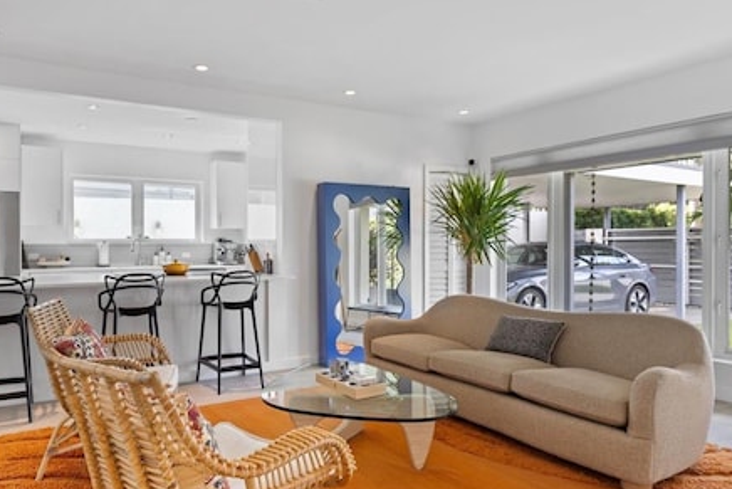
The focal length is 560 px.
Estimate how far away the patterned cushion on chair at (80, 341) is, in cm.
214.3
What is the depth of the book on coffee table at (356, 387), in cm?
312.3
